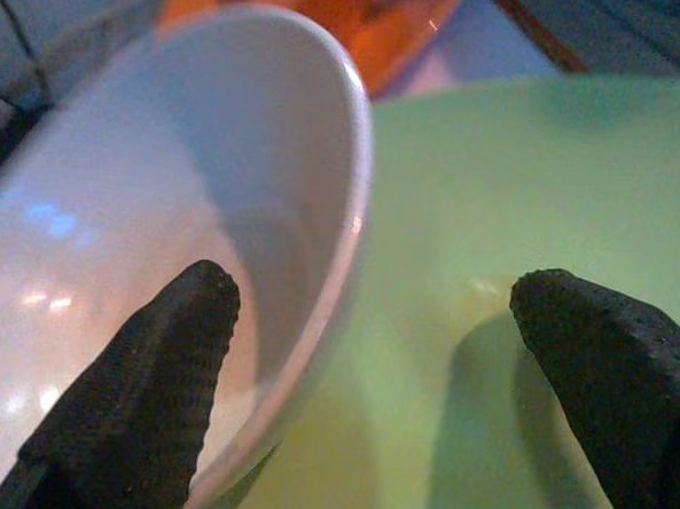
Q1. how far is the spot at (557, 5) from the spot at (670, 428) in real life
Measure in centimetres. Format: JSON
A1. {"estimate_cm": 19.7}

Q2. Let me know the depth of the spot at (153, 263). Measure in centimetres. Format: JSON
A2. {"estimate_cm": 18.0}

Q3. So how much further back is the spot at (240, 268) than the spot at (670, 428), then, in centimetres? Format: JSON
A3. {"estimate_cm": 10.4}

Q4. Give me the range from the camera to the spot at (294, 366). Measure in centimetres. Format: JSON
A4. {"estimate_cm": 8.4}

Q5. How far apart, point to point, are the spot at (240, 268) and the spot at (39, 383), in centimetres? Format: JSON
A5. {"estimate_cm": 7.8}

